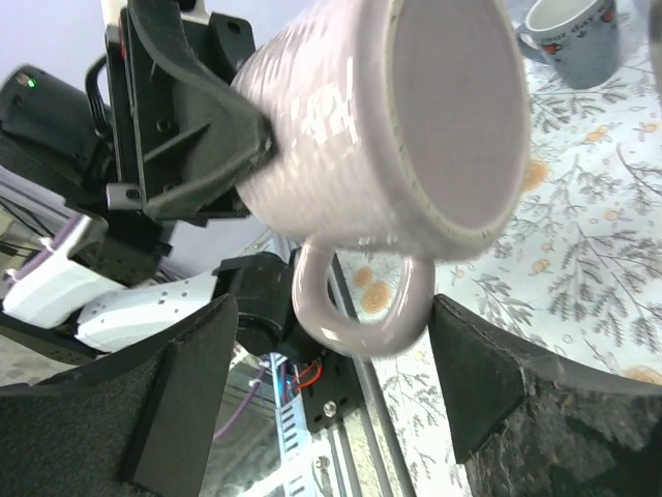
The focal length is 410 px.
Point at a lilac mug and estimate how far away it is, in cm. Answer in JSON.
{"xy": [391, 98], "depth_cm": 9.5}
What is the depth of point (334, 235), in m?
0.14
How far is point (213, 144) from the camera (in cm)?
15.0
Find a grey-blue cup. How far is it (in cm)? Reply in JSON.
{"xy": [573, 33], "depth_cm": 35.2}
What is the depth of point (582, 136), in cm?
38.3
